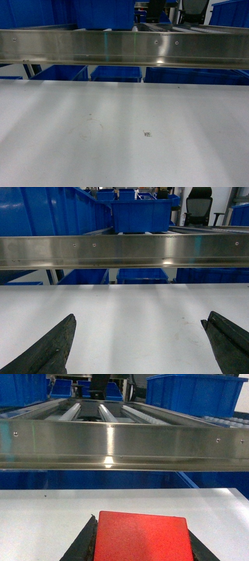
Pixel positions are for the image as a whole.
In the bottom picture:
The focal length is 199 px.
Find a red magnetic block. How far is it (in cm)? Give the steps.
Pixel: (142, 555)
Opposite edges: (94, 551), (192, 551)
Apparent size = 192 - 94 = 98 px
Actual size ≈ 3.5 cm
Distance = focal length · actual size / apparent size = 199 · 3.5 / 98 = 7.1 cm
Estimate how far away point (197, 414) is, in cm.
91.1
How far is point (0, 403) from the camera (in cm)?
81.9
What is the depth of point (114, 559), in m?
0.070
